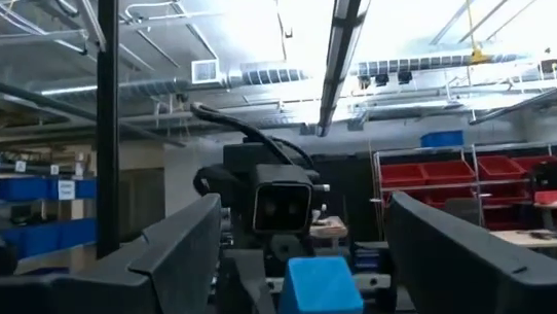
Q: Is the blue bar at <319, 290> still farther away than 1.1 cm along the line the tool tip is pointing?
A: Yep
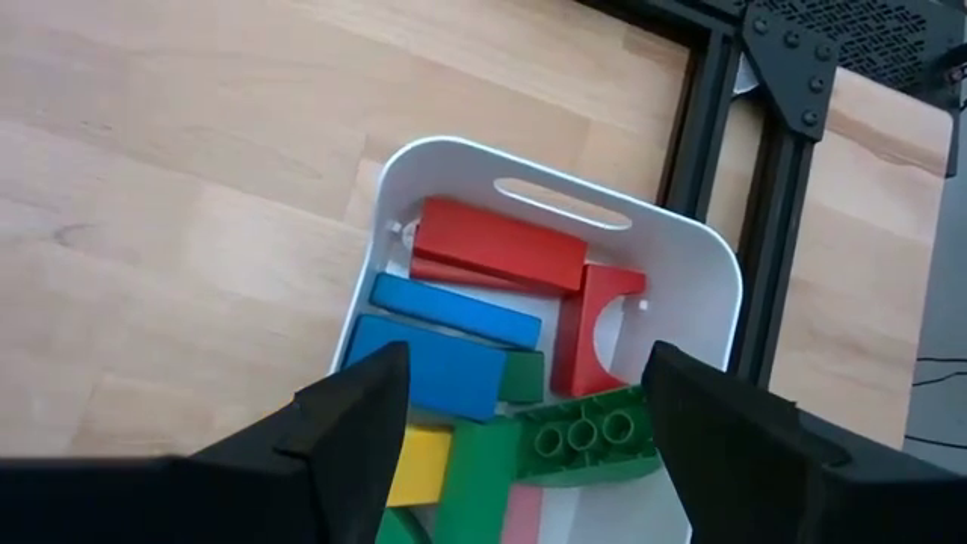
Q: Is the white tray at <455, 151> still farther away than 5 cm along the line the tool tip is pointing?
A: Yep
